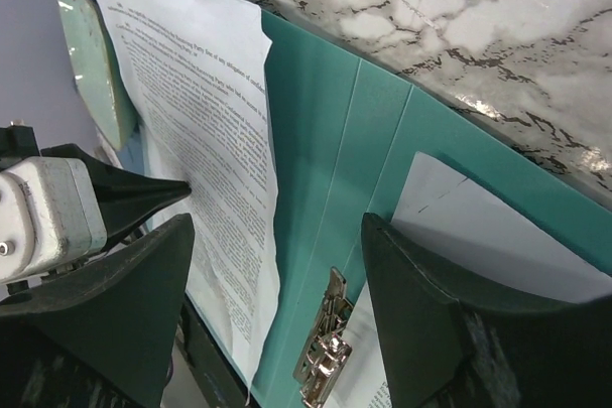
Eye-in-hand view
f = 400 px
Fingertips: closer than 10 centimetres to the pale mint plate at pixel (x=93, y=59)?
Answer:
Nope
To grab the metal clip, do I steer left or right?
Answer:
right
fingers to the teal folder how far
Give it in cm.
Answer:
4.6
